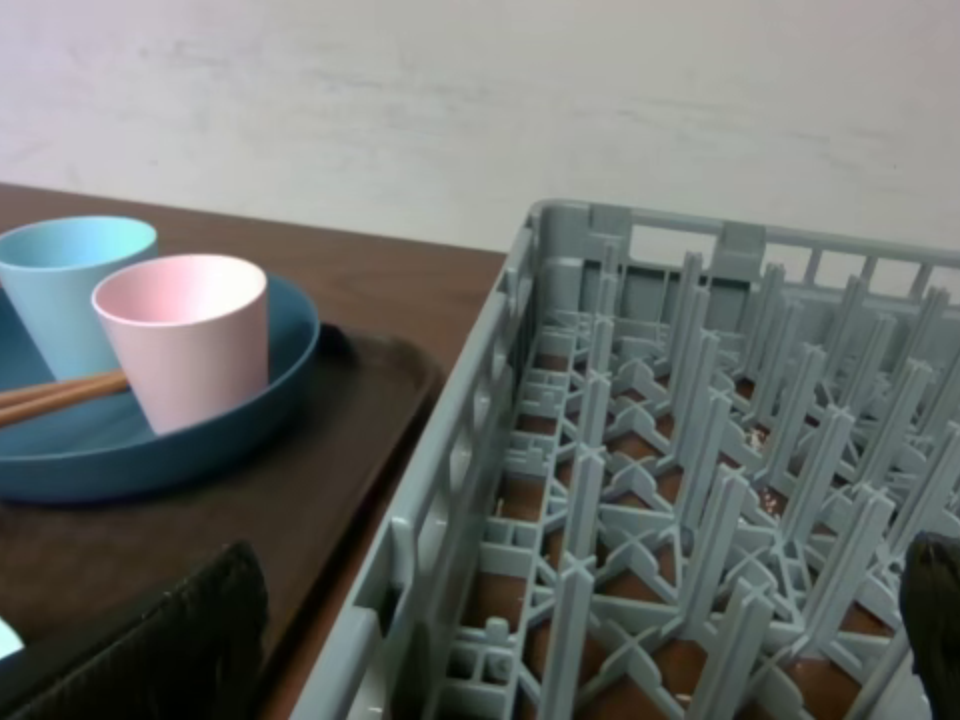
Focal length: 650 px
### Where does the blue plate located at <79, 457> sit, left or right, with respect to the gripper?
left

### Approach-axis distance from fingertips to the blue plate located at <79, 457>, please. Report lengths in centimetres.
15.2

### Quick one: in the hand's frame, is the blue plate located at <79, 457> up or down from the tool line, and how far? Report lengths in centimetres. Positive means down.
7.7

